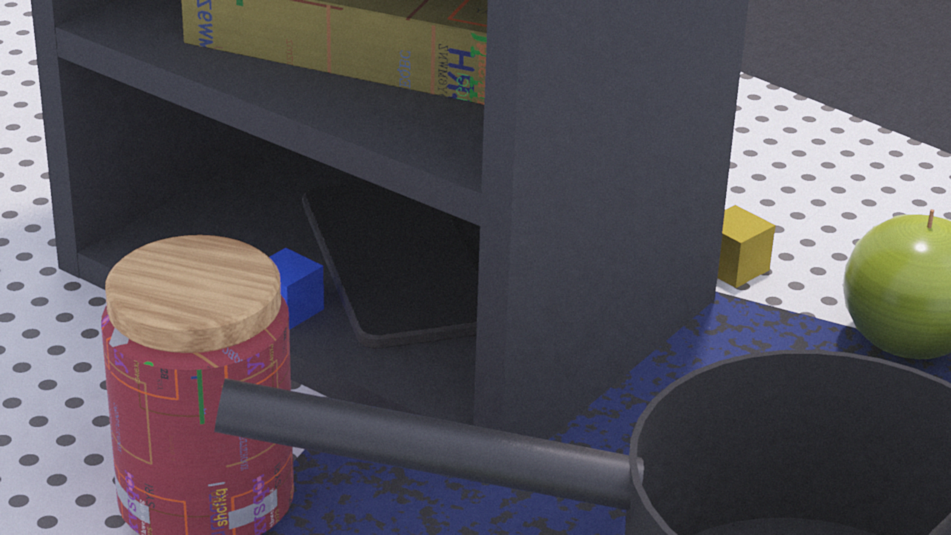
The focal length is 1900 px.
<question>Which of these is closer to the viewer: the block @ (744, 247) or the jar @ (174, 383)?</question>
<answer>The jar is in front.</answer>
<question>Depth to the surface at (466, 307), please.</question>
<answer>Depth: 98.9 centimetres.</answer>
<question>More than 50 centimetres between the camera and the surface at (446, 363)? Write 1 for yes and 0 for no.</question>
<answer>1</answer>
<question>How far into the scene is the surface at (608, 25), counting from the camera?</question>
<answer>I'd estimate 84.3 centimetres.</answer>
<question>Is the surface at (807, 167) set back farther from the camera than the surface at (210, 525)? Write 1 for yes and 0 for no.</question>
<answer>1</answer>
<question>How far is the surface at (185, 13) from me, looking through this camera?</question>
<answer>It's roughly 94.6 centimetres from the lens.</answer>
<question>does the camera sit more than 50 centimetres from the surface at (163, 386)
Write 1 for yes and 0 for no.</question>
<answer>1</answer>
